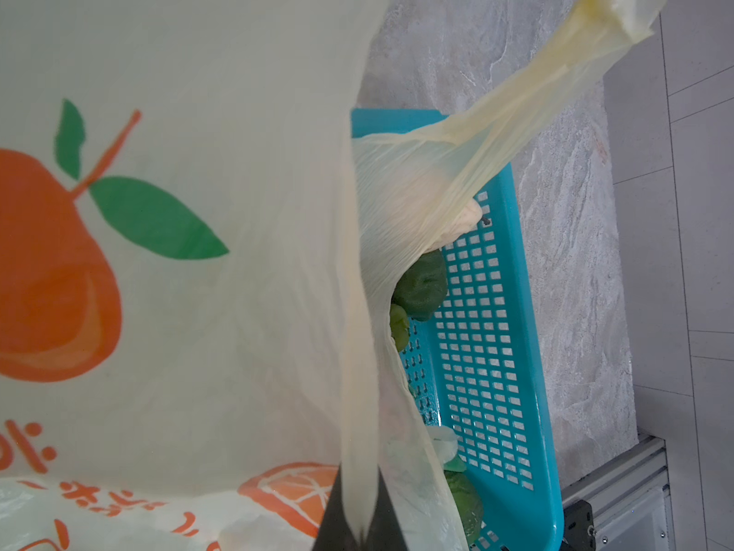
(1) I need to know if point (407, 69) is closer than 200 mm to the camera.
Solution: No.
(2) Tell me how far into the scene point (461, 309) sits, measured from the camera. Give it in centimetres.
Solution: Around 29.3 cm.
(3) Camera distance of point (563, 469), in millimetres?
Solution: Around 429 mm.
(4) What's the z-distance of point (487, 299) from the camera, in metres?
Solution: Around 0.272 m.
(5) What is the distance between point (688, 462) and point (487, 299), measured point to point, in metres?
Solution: Around 0.548 m.
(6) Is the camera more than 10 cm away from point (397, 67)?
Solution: Yes.
